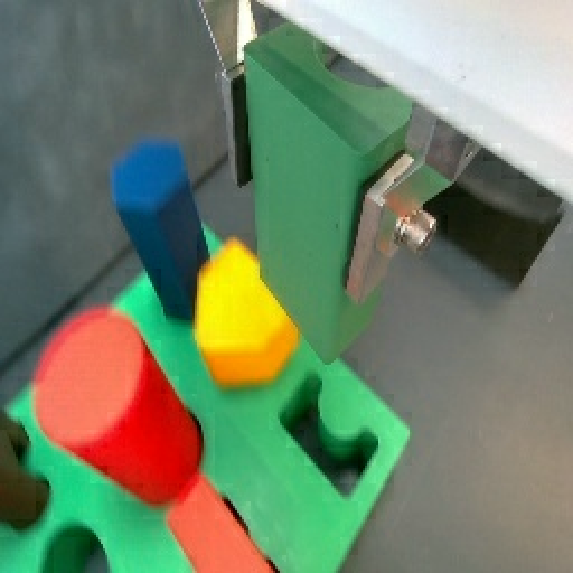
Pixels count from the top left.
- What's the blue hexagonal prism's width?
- ~1.6 inches.
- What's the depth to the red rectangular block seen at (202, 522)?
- ~6.9 inches.
